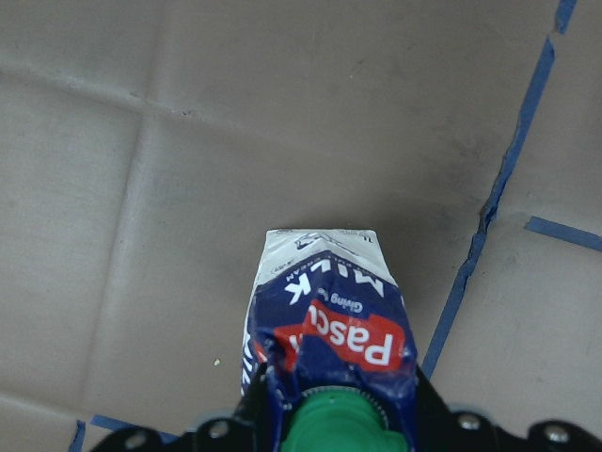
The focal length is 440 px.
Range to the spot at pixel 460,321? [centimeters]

The z-distance from the camera to the spot at pixel 460,321 is 31.5 centimeters.

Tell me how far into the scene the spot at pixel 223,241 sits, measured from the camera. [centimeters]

From the lens, the spot at pixel 223,241 is about 30.5 centimeters away.

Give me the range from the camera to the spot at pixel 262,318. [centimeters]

The distance between the lens and the spot at pixel 262,318 is 16.4 centimeters.

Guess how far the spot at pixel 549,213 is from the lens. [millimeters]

The spot at pixel 549,213 lies at roughly 298 millimeters from the camera.

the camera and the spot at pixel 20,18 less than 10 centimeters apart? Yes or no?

No.

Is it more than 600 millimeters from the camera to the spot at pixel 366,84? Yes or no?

No.

